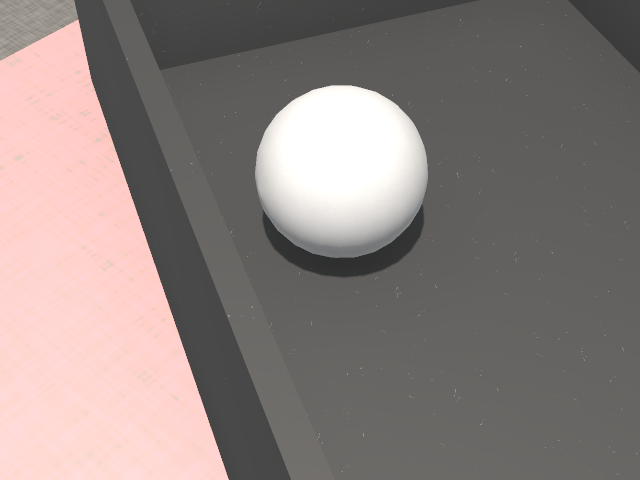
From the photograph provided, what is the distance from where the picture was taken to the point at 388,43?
0.489 meters

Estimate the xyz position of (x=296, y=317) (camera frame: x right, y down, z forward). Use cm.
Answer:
(-0.9, 3.0, 36.8)

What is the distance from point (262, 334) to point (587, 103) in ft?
0.954

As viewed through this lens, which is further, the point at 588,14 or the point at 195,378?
the point at 588,14

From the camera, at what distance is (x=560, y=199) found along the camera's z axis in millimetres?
412

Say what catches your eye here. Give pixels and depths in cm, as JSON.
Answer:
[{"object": "ball", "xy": [341, 171], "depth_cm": 34.2}]

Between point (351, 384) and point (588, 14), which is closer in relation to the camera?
point (351, 384)

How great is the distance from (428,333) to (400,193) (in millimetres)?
55

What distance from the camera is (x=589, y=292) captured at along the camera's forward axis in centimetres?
37.6

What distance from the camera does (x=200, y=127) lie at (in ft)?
1.458

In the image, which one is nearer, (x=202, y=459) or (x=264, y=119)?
(x=202, y=459)

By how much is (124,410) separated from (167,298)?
0.163 ft

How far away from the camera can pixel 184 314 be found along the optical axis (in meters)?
0.321

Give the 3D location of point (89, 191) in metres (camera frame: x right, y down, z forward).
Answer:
(-0.100, -0.021, 0.420)

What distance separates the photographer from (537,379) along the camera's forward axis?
0.348 metres

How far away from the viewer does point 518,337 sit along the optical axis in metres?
0.361

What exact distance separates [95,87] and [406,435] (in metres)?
0.233

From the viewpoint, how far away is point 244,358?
0.691 feet
